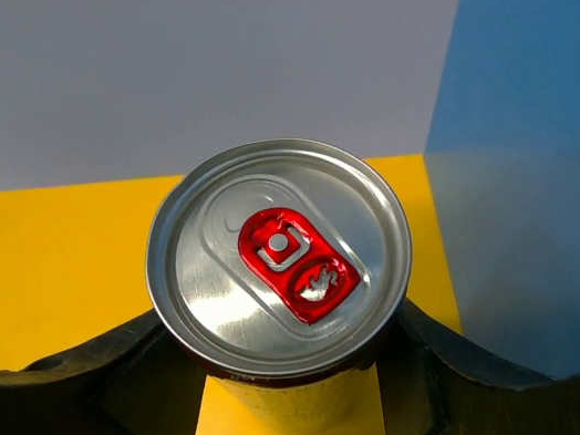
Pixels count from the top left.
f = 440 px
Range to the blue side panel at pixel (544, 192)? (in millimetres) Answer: 118 mm
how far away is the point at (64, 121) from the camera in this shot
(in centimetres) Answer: 23.5 cm
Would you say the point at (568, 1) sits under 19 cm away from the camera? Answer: yes
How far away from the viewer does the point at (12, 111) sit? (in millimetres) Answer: 229 mm
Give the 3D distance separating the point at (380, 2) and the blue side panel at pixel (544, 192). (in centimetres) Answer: 11.7 cm
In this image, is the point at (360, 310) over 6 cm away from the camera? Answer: yes
